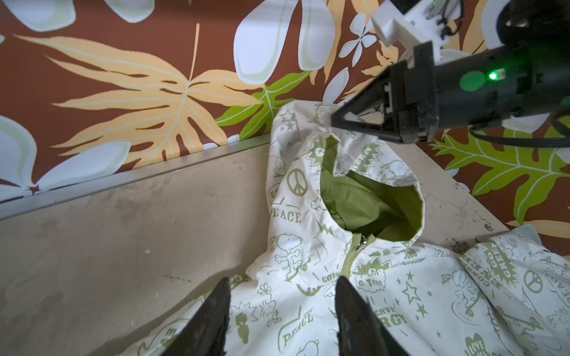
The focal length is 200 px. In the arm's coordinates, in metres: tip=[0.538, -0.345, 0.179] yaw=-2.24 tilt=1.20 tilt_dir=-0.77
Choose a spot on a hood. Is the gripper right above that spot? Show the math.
Hood: pixel (310, 172)
Spot straight below the gripper: (250, 327)
Offset right in the image ≈ 0.047 m
Offset up in the image ≈ 0.129 m
Image right, in the arm's axes = (cos(yaw), sin(yaw)) = (cos(-2.24), sin(-2.24)) = (-0.620, -0.784)
Image up, in the arm's axes = (-sin(yaw), cos(yaw)) = (0.784, -0.620)
Move = offset right * image right + offset up * image up = 0.047 * (-0.620, -0.784) + 0.129 * (0.784, -0.620) = (0.072, -0.117) m
New position = tip + move = (0.538, -0.345) + (0.072, -0.117) = (0.610, -0.462) m
Distance to move = sqrt(0.072^2 + (-0.117)^2) = 0.137 m
Lined up (within 0.02 m)? 0.137 >= 0.02, so no
